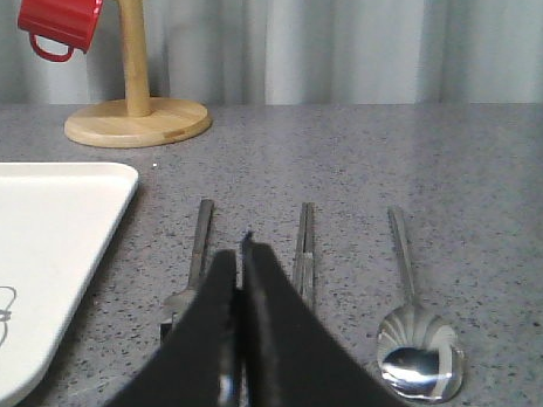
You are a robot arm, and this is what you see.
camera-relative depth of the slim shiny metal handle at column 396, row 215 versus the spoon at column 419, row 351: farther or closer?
Farther.
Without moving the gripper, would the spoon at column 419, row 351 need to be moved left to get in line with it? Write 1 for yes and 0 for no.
1
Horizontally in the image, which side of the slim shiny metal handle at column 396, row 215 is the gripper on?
Left.
